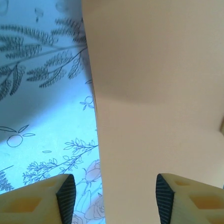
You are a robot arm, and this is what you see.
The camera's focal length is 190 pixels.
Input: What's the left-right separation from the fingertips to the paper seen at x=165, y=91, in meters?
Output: right by 0.032 meters
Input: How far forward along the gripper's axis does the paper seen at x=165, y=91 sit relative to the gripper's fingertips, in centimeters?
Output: 4.7 centimeters
